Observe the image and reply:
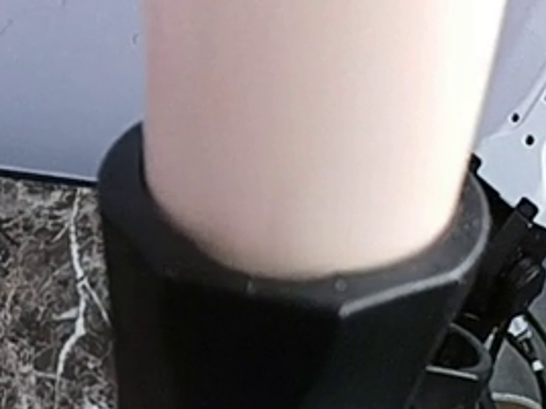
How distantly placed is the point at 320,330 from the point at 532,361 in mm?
496

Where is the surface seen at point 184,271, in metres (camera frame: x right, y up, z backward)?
(-0.008, -0.006, -0.060)

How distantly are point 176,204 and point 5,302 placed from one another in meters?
0.422

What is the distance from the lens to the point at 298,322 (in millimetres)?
58

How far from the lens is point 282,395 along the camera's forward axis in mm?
62

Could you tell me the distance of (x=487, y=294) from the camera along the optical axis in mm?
411

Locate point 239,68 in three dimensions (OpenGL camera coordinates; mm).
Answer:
(-2, 11, -53)

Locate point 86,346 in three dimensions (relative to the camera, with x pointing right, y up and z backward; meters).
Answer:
(-0.119, -0.091, -0.431)

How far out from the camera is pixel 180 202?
0.199ft

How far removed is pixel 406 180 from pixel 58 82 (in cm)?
57.7

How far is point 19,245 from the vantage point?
0.491m

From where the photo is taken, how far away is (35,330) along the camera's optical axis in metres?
0.431

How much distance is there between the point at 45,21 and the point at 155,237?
547 mm

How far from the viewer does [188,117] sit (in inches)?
2.26

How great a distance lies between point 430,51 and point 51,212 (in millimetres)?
513

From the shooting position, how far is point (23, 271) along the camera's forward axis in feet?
1.543

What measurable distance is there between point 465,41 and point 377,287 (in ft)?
0.071

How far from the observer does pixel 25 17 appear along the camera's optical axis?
54.9 cm
